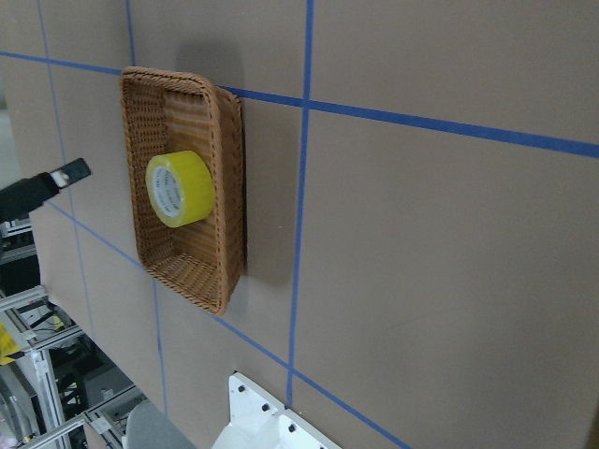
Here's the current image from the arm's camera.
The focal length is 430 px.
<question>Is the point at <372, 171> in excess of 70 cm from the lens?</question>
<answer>No.</answer>
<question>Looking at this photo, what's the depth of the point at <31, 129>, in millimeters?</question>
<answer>The depth is 1197 mm.</answer>
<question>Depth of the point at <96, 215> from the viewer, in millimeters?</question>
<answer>Depth: 1036 mm.</answer>
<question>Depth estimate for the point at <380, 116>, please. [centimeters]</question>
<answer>It's 43.7 cm away.</answer>
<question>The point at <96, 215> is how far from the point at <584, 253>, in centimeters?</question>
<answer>Just about 99.6 cm.</answer>
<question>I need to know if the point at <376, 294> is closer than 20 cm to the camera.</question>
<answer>No.</answer>
